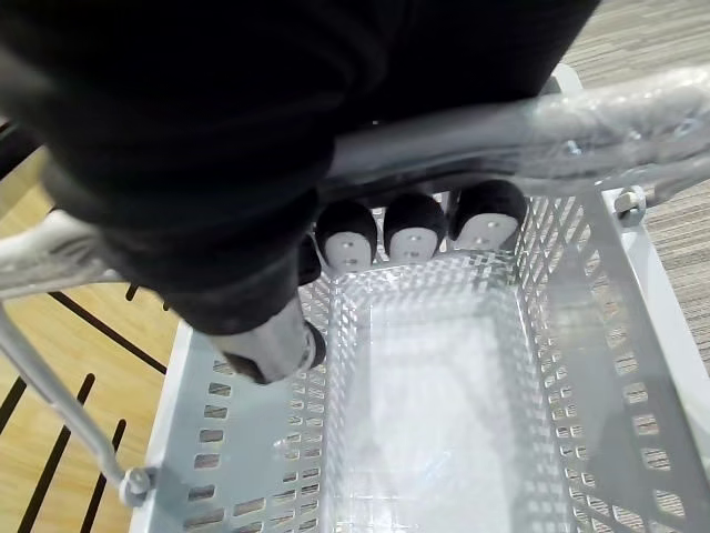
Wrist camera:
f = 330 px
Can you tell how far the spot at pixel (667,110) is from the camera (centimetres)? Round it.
It's roughly 7 cm from the lens.
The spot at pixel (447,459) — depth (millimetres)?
The spot at pixel (447,459) sits about 318 mm away.
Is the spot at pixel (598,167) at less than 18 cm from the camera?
yes
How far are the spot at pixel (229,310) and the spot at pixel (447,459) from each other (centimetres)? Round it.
Best guess: 32 cm.
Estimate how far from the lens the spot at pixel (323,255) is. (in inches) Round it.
The camera is 4 in from the spot at pixel (323,255).
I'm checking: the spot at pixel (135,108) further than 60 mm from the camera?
no
